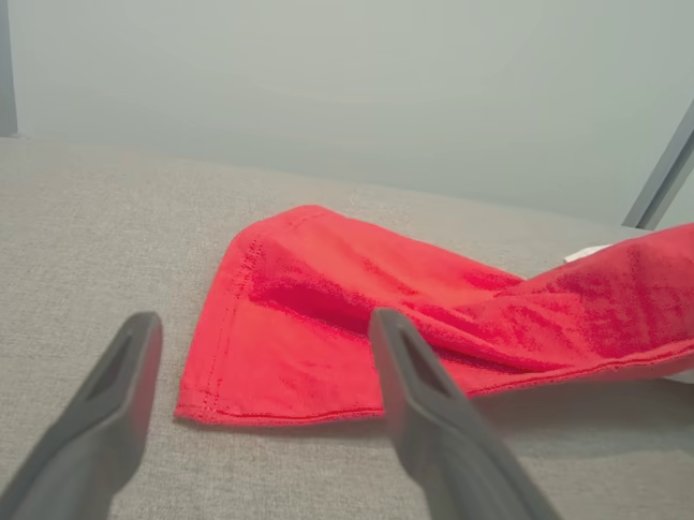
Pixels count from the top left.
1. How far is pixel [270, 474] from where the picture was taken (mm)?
207 mm.
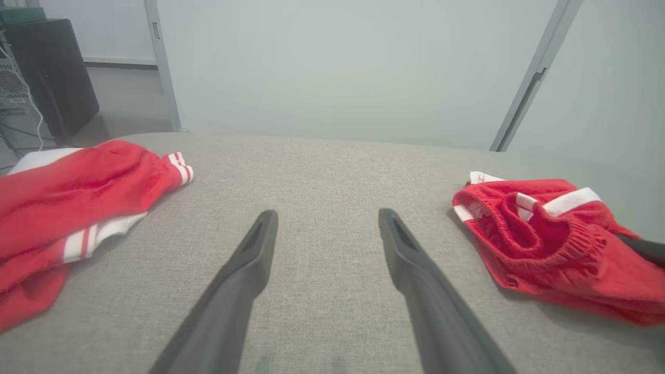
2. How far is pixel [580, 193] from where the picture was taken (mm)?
247 mm.
